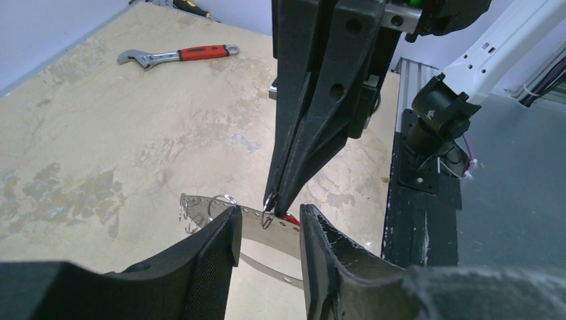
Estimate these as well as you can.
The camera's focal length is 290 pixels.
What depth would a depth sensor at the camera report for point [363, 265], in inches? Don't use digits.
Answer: Three inches.
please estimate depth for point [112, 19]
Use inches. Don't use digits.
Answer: Twenty-eight inches.
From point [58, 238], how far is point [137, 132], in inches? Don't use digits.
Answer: Eight inches.
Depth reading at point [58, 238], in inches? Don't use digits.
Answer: Fifteen inches.
